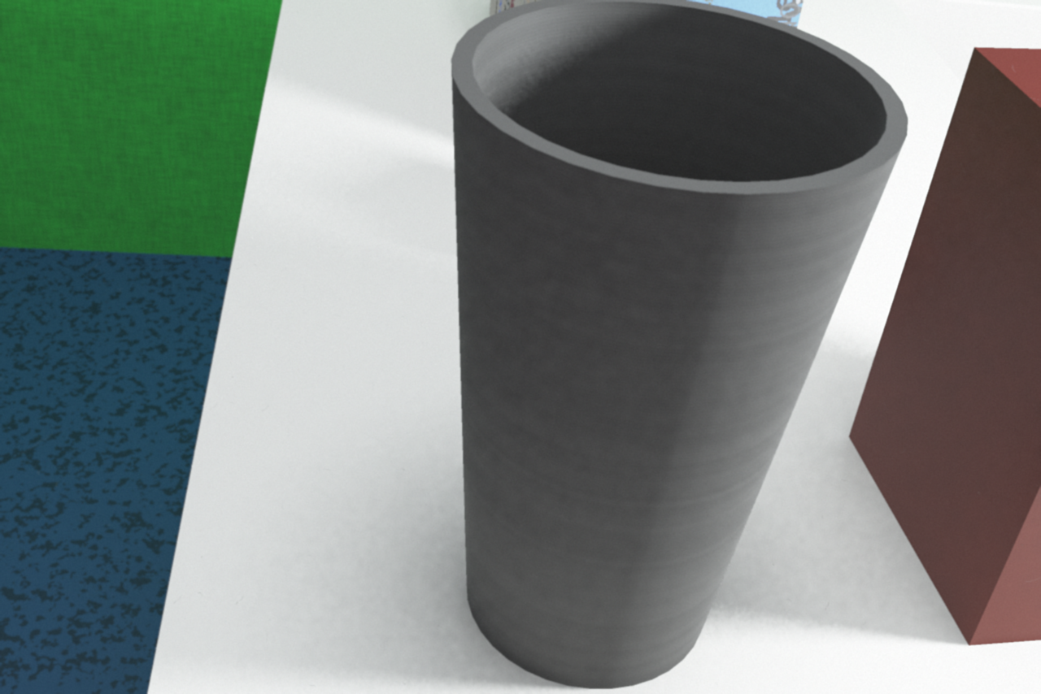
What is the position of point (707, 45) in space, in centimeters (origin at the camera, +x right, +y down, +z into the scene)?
(3.1, -4.9, 21.0)

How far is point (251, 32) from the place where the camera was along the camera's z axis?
0.95 metres

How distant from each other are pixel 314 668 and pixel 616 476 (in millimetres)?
71

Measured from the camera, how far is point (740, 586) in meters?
0.25

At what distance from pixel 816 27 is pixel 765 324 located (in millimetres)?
354

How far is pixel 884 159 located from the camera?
0.556 feet

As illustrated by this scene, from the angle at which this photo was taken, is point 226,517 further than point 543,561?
Yes

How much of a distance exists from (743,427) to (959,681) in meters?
0.08

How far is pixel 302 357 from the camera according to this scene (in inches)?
11.68

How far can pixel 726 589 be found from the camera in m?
0.25

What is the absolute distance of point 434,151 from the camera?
38.5 cm

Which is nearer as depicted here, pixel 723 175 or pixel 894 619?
pixel 723 175

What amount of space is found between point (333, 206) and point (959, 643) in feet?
0.65

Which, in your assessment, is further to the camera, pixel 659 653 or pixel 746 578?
pixel 746 578

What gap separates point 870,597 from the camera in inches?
9.92

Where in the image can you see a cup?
(641, 305)

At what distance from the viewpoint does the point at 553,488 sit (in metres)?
0.20

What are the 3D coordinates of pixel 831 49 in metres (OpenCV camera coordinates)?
(0.048, -0.046, 0.199)
